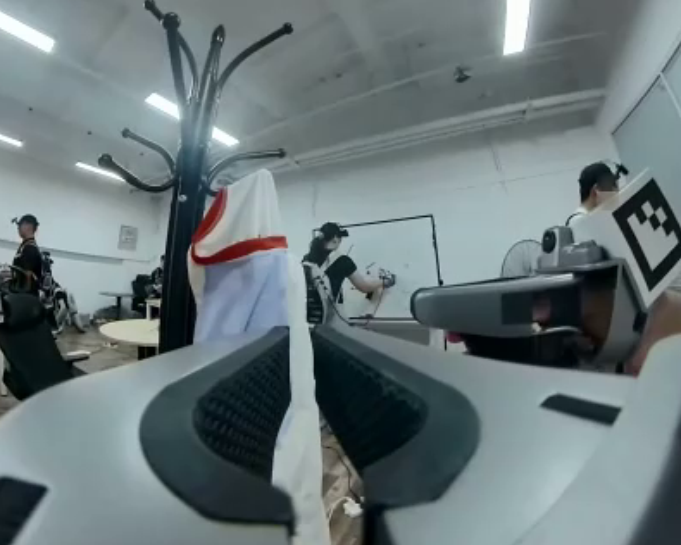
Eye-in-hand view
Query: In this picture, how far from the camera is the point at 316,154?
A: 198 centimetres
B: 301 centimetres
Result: B
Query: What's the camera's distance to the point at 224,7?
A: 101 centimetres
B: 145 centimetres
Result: B
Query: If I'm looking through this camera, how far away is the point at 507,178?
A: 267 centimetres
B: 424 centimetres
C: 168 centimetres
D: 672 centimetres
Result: A
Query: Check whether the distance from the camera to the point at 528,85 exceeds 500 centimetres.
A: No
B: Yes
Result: A
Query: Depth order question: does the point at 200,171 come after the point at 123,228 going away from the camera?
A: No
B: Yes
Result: A
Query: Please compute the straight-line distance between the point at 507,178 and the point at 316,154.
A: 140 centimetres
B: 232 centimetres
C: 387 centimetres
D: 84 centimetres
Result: B
